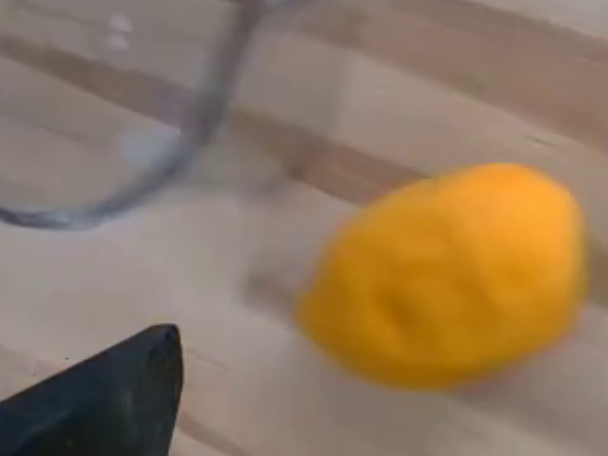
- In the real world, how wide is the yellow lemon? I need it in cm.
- Roughly 5.0 centimeters
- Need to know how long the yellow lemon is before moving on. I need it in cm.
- Roughly 7.8 centimeters
